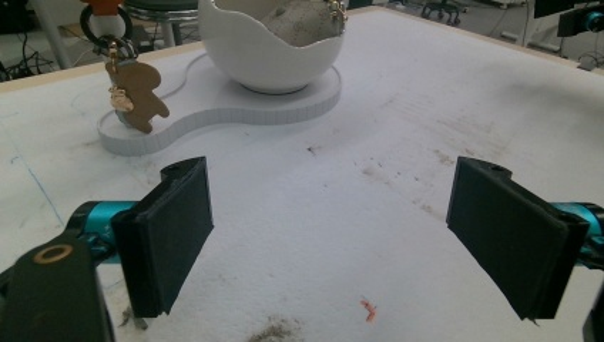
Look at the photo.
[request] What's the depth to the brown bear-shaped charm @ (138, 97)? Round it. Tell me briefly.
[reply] 22 centimetres, roughly.
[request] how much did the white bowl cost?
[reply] i can't tell what the bowl cost from a photo.
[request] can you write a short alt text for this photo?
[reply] a robot gripper's two black jaws open over a scuffed white table, with a white bowl and a brown charm on a curvy stand behind them.
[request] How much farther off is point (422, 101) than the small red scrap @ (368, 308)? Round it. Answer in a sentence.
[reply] Depth difference is 19 centimetres.
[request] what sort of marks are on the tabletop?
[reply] dark smudges and scuffs, plus some blue lines
